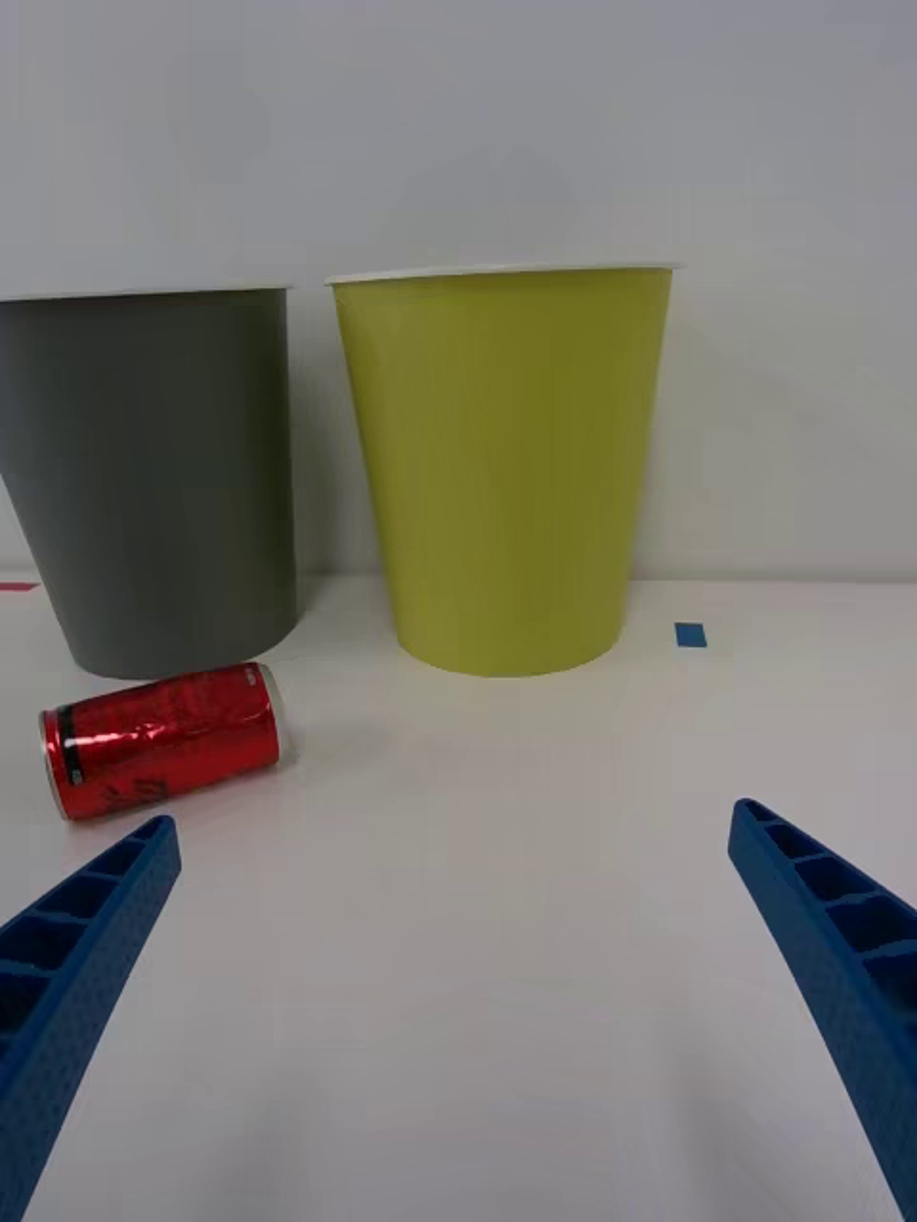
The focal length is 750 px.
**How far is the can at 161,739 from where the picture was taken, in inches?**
From where the picture was taken, the can at 161,739 is about 13.4 in away.

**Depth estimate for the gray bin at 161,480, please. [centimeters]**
Measured from the camera, the gray bin at 161,480 is 42.4 cm away.

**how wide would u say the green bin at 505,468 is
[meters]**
The real width of the green bin at 505,468 is roughly 0.165 m.

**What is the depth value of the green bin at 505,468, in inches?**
The green bin at 505,468 is at a depth of 15.8 in.

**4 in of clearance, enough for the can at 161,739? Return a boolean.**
True

